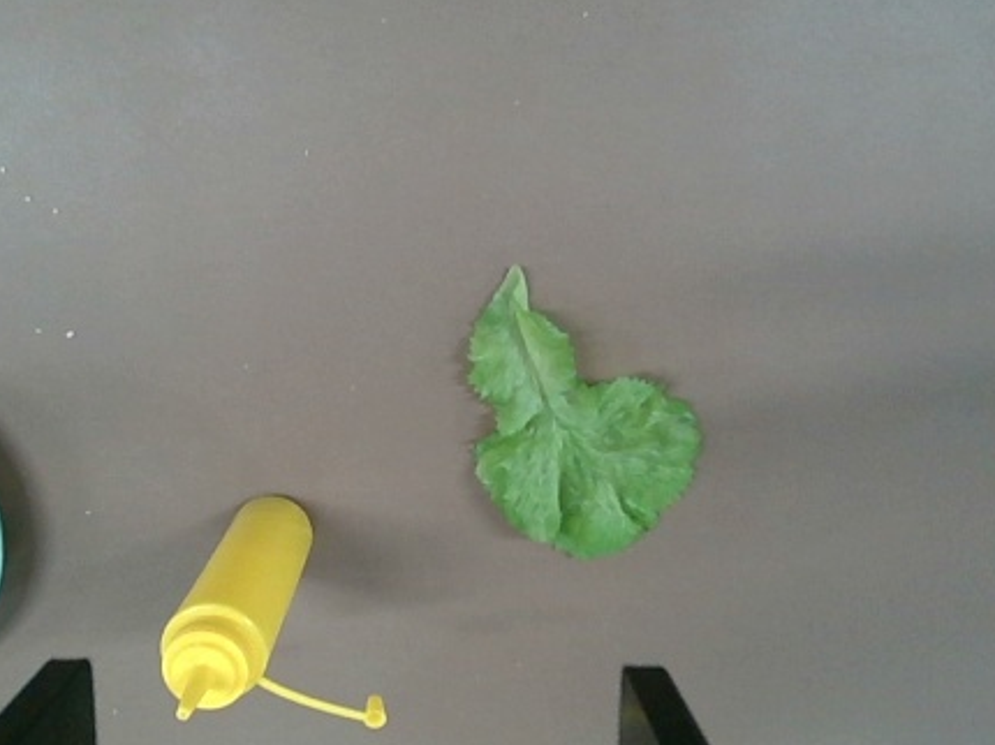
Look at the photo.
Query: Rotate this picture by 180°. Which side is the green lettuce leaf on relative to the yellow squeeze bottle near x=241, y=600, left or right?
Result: left
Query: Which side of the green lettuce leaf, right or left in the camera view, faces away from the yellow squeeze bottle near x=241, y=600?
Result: right
